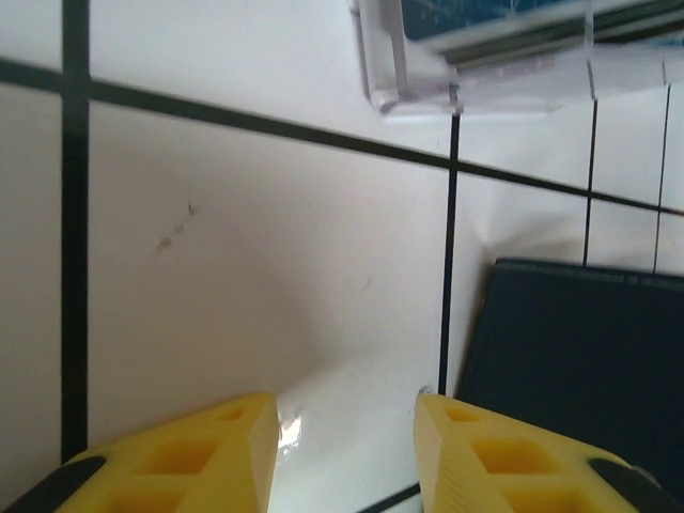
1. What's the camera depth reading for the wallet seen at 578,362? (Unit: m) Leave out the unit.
0.116
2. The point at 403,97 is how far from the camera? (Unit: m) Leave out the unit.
0.109
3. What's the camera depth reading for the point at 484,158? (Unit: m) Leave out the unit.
0.140
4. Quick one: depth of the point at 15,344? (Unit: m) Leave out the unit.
0.067
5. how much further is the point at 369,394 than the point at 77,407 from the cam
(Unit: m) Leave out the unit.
0.042
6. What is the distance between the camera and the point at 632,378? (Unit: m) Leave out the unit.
0.109
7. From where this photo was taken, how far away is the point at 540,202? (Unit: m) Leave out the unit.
0.165
